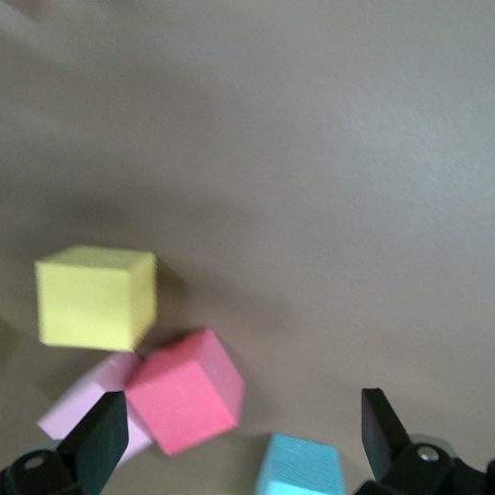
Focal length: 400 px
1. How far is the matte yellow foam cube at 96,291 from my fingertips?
About 16cm.
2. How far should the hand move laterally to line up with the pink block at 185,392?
Left 5cm.
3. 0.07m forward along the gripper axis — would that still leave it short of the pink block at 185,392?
Yes.
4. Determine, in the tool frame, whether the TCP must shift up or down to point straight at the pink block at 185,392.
Down.
